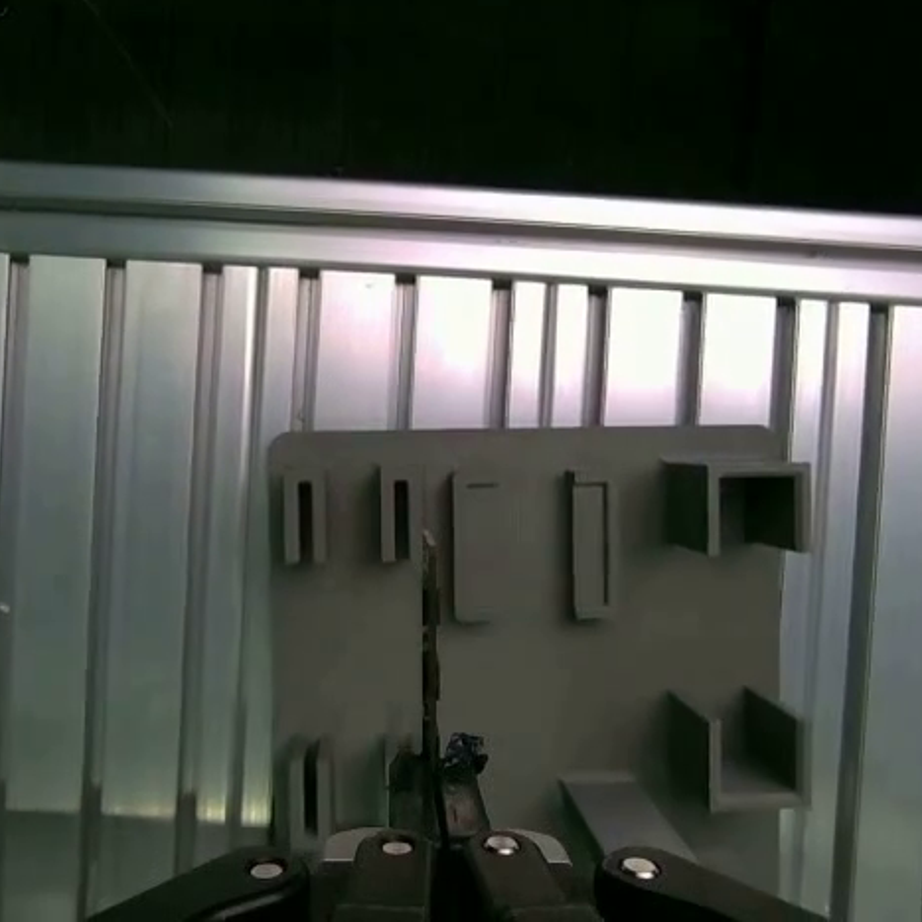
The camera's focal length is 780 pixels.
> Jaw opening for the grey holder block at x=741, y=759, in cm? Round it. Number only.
5
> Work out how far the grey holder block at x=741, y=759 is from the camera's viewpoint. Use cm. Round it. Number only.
31
